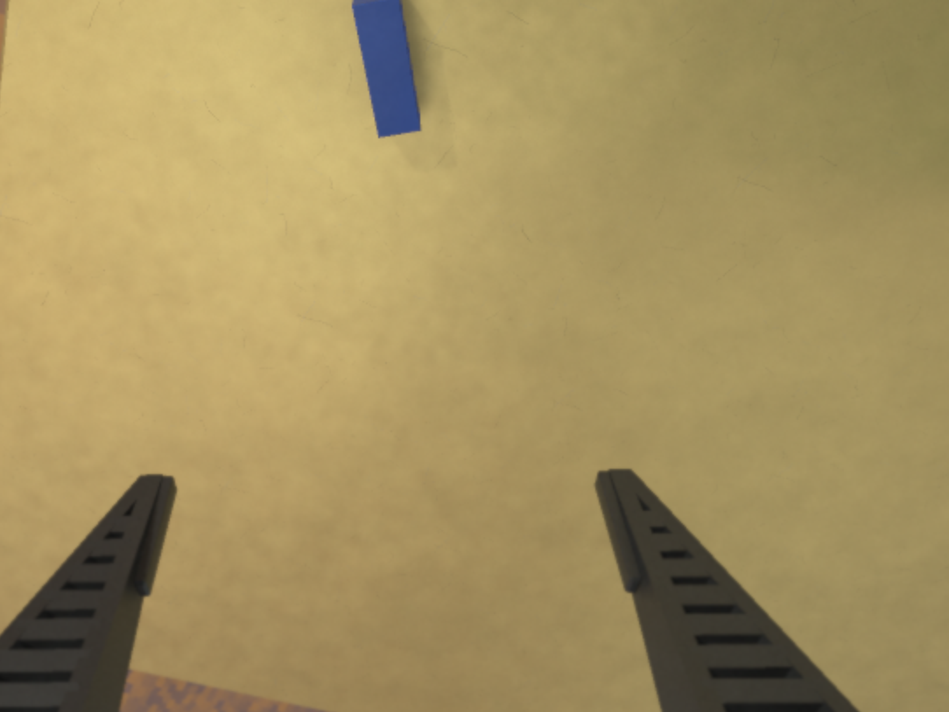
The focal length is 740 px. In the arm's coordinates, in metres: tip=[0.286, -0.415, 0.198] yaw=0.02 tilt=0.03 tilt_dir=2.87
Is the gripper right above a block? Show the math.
Block: at (387, 60)
Where the gripper would land: (391, 53)
Offset right in the picture ≈ -0.002 m
Offset up in the picture ≈ -0.003 m
Picture right, in the arm's axes = (cos(yaw), sin(yaw)) = (cos(0.02), sin(0.02)) = (1.000, 0.020)
Picture up, in the arm's axes = (-sin(yaw), cos(yaw)) = (-0.020, 1.000)
Move = offset right × picture right + offset up × picture up = -0.002 × (1.000, 0.020) + (-0.003) × (-0.020, 1.000) = (-0.002, -0.003) m
Goal = tip + move = (0.286, -0.415) + (-0.002, -0.003) = (0.284, -0.418) m
Distance to move = √((-0.002)² + (-0.003)²) = 0.004 m
Lined up (within 0.02 m)? 0.004 < 0.02, so yes
